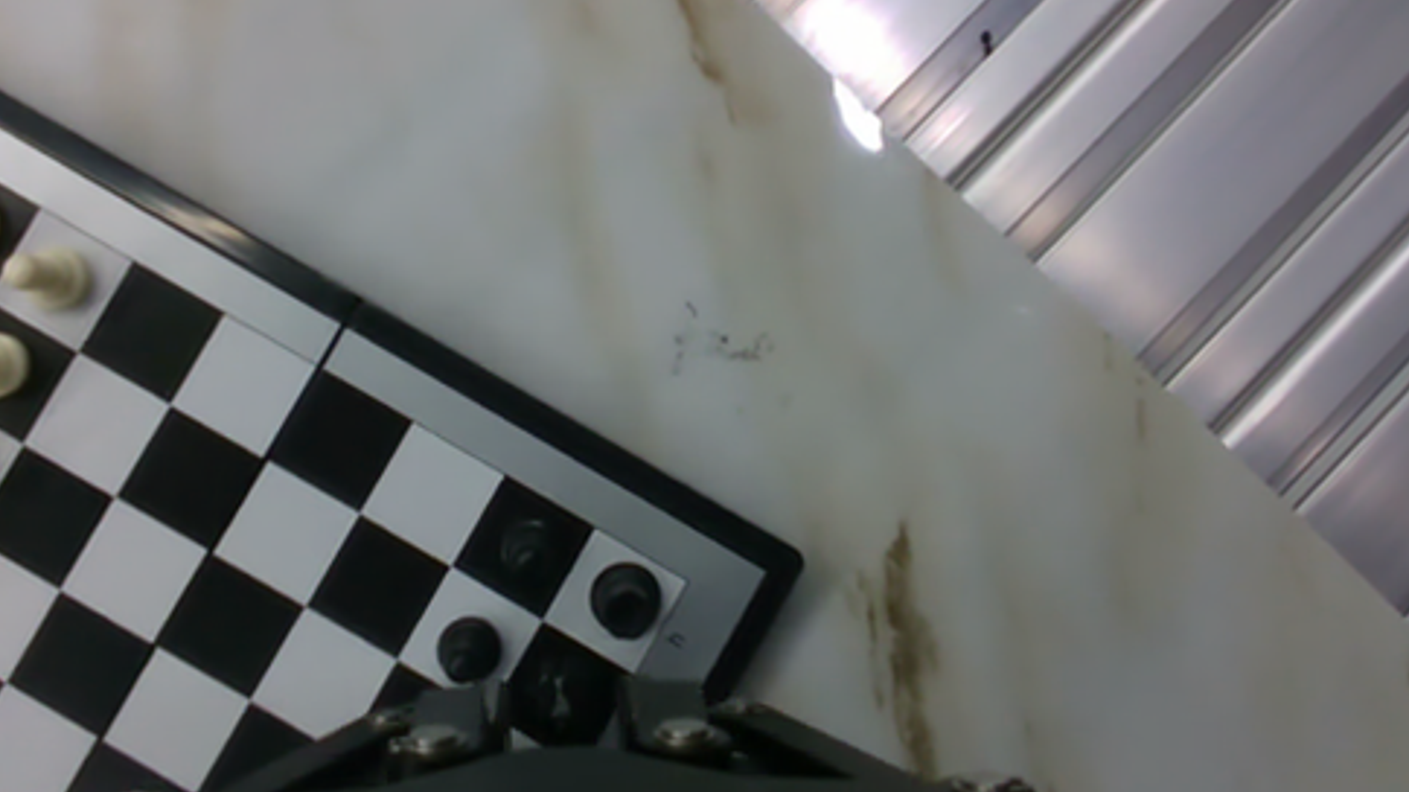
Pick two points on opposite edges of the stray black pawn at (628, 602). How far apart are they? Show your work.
Physical size ≈ 1.4 cm
Endpoints: (601, 575), (650, 624)
Size in pixels = √((650 − 601)² + (624 − 575)²) = 69 px
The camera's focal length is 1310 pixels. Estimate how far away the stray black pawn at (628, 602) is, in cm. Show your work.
Depth = focal length × physical size ÷ size in pixels = 1310 × 1.4 ÷ 69 = 26.6 cm
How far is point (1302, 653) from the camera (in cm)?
29.1
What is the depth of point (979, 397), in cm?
29.3
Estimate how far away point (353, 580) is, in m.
0.28
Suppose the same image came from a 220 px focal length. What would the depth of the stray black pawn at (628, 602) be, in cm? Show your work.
Depth = focal length × physical size ÷ size in pixels = 220 × 1.4 ÷ 69 = 4.5 cm
